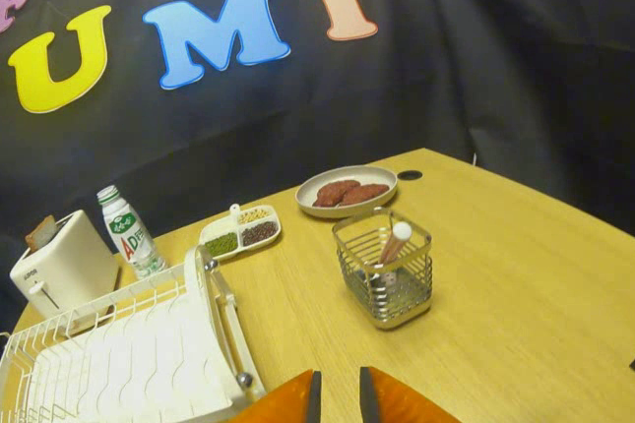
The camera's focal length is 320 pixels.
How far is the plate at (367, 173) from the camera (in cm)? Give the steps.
Real size ≈ 19.1 cm
Opposite edges: (298, 203), (396, 179)
Size in the image = √((396 - 298)² + (203 - 179)²) = 101 px
Distance from the camera = focal length × real size / size in the image = 320 × 19.1 / 101 = 60.5 cm
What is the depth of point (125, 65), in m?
0.513
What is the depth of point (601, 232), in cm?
32.6
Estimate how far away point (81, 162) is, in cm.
56.2
